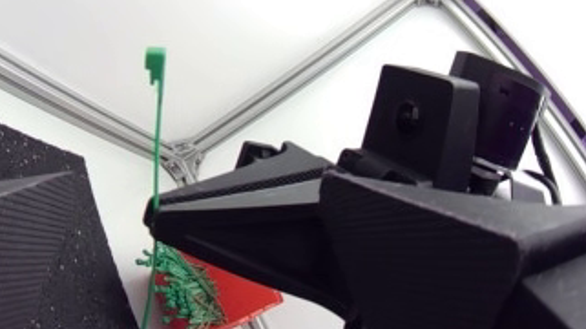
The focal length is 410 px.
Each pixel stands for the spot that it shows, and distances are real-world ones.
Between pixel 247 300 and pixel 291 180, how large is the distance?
63.0 cm

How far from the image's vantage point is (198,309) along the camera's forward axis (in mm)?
538

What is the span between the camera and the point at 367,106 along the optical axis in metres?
0.907

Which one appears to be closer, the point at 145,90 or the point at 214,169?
the point at 145,90

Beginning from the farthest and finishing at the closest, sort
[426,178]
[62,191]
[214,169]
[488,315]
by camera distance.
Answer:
[214,169] → [426,178] → [62,191] → [488,315]

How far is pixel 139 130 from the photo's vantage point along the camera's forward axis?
0.812 metres

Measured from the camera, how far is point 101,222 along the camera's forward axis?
22.02 inches

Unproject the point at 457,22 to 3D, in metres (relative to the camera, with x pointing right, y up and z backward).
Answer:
(0.400, 0.304, -0.884)

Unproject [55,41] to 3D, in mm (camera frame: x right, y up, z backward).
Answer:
(-354, 177, -527)

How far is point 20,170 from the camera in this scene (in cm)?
44.1

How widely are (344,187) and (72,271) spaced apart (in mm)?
469

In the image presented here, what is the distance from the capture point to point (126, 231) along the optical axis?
0.635 metres

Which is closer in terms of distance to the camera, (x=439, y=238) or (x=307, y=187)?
(x=439, y=238)

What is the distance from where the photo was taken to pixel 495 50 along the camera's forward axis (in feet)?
2.698

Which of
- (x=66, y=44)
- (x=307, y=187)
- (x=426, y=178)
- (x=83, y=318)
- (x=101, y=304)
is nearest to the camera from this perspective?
(x=307, y=187)

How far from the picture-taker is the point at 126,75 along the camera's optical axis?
2.219 feet

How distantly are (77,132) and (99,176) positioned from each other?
8.9 centimetres

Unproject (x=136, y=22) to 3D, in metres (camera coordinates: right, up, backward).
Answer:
(-0.244, 0.219, -0.587)

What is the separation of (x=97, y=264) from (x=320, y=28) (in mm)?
646

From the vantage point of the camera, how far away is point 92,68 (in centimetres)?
61.6

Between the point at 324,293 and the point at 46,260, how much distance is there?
0.097 m

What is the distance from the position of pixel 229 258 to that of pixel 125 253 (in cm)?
53.3

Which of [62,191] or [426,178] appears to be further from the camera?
[426,178]
